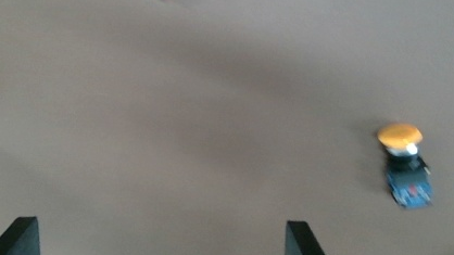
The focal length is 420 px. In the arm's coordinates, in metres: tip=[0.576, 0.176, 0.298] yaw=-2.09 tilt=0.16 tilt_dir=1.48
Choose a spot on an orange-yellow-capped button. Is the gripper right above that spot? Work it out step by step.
Orange-yellow-capped button: at (398, 136)
Spot straight below the gripper: (221, 82)
Offset right in the image ≈ 0.179 m
Offset up in the image ≈ -0.047 m
Image right, in the arm's axes = (cos(yaw), sin(yaw)) = (cos(-2.09), sin(-2.09)) = (-0.496, -0.868)
Image up, in the arm's axes = (-sin(yaw), cos(yaw)) = (0.868, -0.496)
Move = offset right × image right + offset up × image up = 0.179 × (-0.496, -0.868) + (-0.047) × (0.868, -0.496) = (-0.130, -0.132) m
New position = tip + move = (0.576, 0.176) + (-0.130, -0.132) = (0.446, 0.044) m
Distance to move = √((-0.130)² + (-0.132)²) = 0.185 m
Lined up (within 0.02 m)? 0.185 ≥ 0.02, so no
